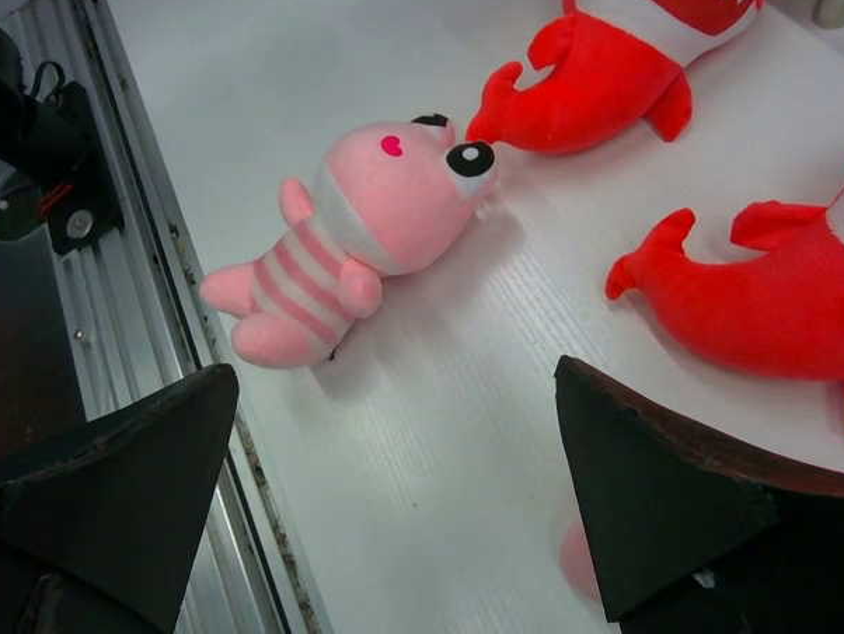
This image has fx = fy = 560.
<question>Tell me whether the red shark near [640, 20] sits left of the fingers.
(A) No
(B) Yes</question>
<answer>A</answer>
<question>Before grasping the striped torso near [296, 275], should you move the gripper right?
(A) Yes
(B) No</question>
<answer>B</answer>
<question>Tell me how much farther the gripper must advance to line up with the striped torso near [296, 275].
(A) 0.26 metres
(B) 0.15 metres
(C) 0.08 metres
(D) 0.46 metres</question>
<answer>B</answer>
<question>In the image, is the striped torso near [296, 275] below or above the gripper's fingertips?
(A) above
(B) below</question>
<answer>A</answer>
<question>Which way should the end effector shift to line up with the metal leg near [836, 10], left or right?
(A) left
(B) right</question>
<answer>B</answer>
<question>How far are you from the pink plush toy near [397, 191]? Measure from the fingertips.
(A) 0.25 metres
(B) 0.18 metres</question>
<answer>B</answer>
